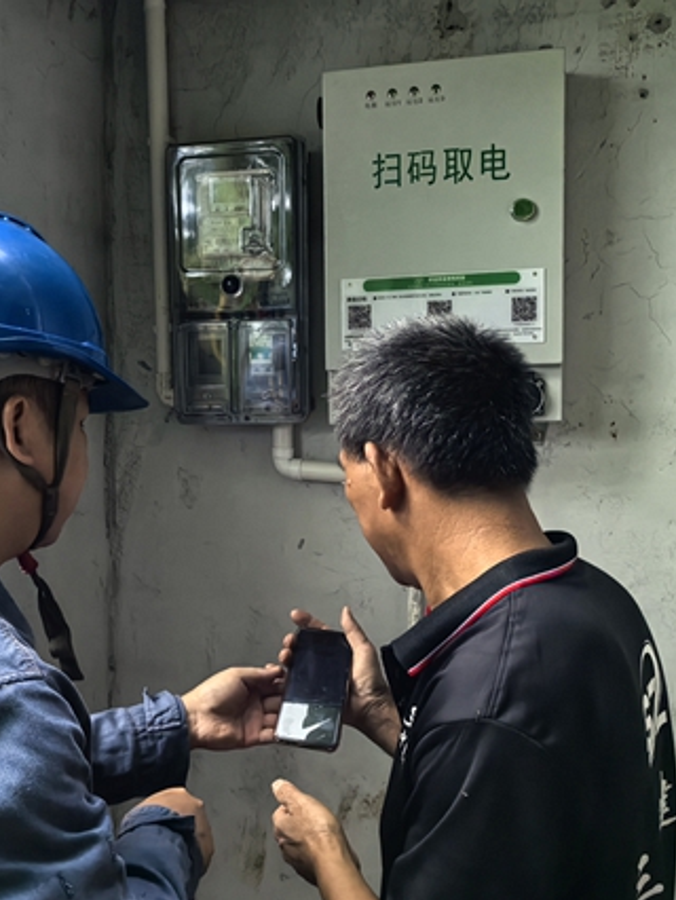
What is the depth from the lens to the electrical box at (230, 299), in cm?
148.7
